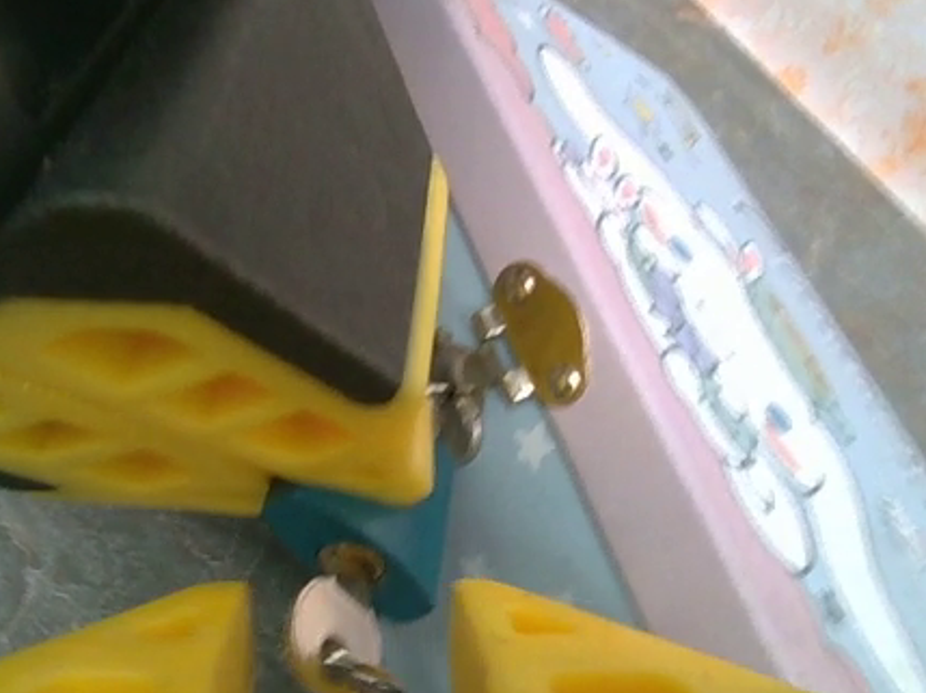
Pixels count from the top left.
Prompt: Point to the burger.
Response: I can't see the burger here.

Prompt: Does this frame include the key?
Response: Yes

